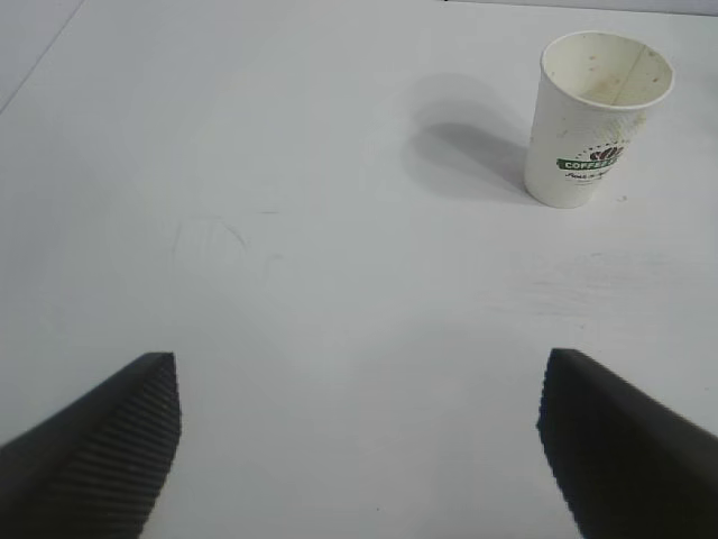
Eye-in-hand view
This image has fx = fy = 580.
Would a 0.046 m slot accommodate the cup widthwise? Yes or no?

No

